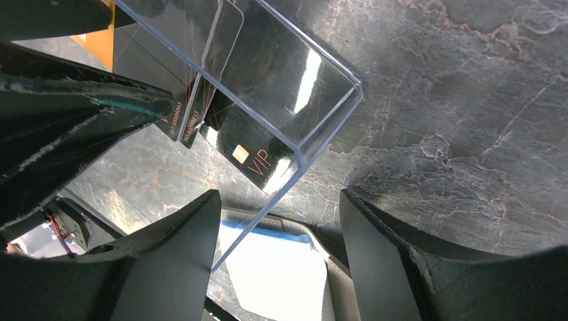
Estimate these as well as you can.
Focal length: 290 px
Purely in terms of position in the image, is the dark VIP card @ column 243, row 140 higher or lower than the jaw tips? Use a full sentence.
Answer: In the image, the dark VIP card @ column 243, row 140 appears higher than the jaw tips.
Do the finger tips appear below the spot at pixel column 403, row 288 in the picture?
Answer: No.
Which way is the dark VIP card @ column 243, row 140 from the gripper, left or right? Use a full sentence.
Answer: Aligning the TCP with the dark VIP card @ column 243, row 140 requires a shift to the left.
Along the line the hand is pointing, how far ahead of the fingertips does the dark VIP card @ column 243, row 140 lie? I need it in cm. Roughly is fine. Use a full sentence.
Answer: The forward offset of the dark VIP card @ column 243, row 140 from the gripper's fingertips along the gripper's axis is 3cm.
